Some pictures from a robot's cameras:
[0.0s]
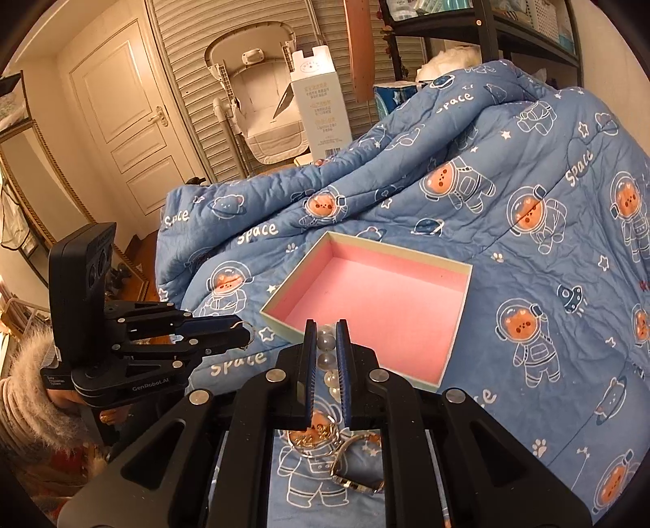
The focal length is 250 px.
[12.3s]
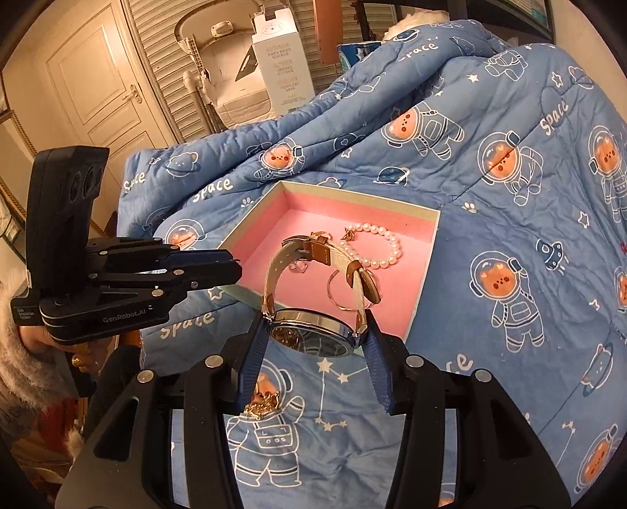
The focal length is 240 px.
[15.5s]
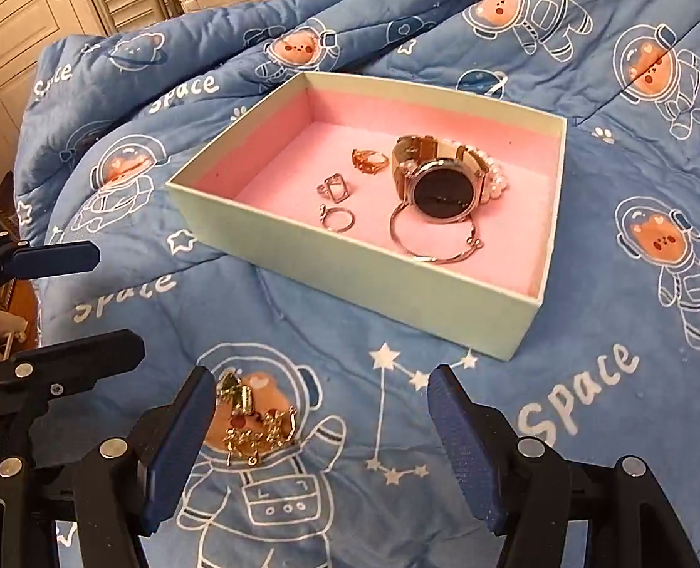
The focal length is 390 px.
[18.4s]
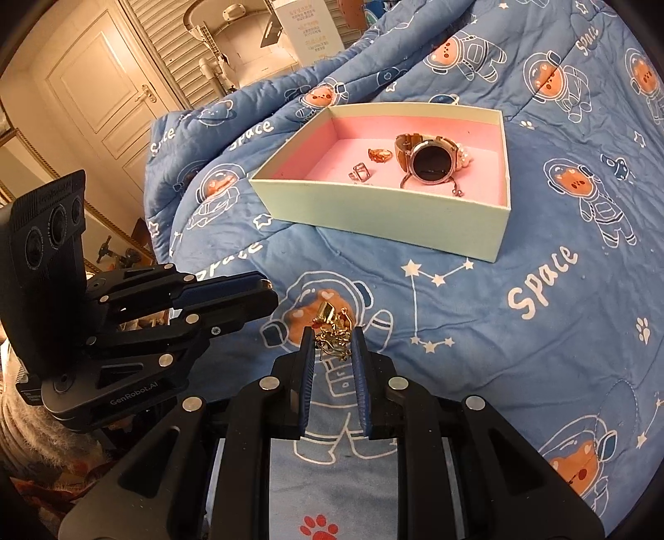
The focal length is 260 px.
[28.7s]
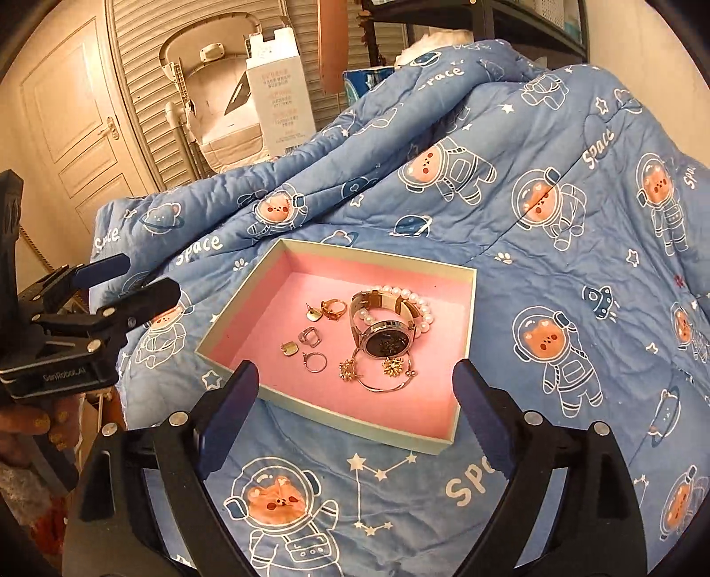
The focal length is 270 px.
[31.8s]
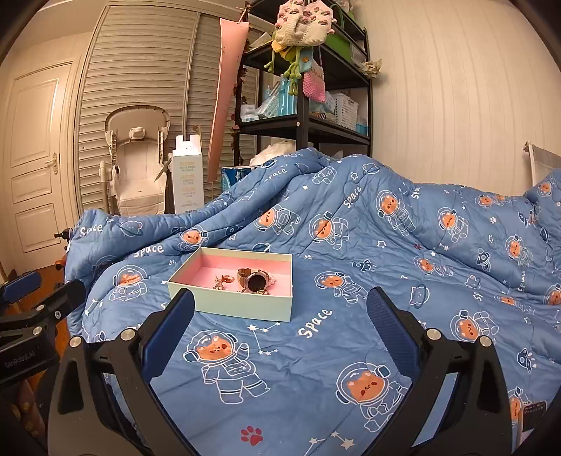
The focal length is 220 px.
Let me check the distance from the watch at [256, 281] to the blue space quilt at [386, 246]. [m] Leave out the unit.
0.352
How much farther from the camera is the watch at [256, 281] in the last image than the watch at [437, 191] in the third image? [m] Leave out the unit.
0.168
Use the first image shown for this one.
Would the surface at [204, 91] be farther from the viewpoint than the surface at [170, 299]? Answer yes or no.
Yes.
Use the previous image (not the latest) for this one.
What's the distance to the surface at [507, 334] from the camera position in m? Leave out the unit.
0.221
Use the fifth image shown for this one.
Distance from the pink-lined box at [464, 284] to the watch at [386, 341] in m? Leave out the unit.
0.091
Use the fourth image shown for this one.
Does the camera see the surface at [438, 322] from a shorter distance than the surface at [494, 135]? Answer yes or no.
Yes.
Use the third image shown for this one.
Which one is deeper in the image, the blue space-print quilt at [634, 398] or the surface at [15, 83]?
surface at [15, 83]
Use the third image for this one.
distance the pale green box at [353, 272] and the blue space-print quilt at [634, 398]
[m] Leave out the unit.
0.151
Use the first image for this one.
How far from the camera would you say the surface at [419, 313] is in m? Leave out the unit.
0.278
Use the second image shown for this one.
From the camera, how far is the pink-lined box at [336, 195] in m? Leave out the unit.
0.272
